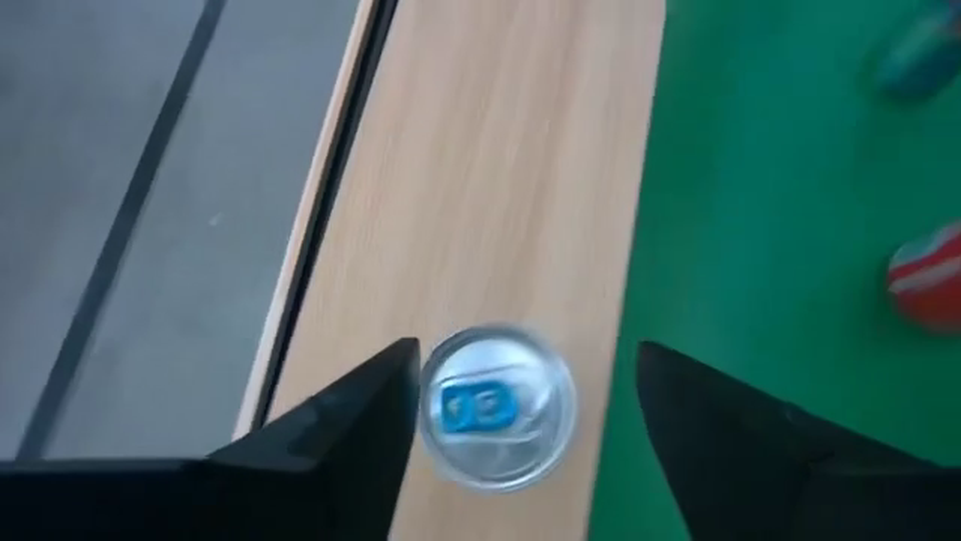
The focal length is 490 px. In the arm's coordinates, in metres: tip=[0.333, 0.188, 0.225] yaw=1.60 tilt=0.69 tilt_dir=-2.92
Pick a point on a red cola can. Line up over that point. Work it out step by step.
Red cola can: pixel (925, 262)
Going straight down, the gripper lands at: (541, 382)
Error right in the image ≈ 0.213 m
Error up in the image ≈ 0.078 m
Image right, in the arm's axes = (cos(yaw), sin(yaw)) = (cos(1.60), sin(1.60)) = (-0.029, 1.000)
Image up, in the arm's axes = (-sin(yaw), cos(yaw)) = (-1.000, -0.029)
Move = error right · image right + error up · image up = 0.213 · (-0.029, 1.000) + 0.078 · (-1.000, -0.029) = (-0.084, 0.211) m
Target = tip + move = (0.333, 0.188) + (-0.084, 0.211) = (0.249, 0.399) m
Length of the move = √((-0.084)² + 0.211²) = 0.227 m
Lined up already (within 0.02 m)? 0.227 ≥ 0.02, so no
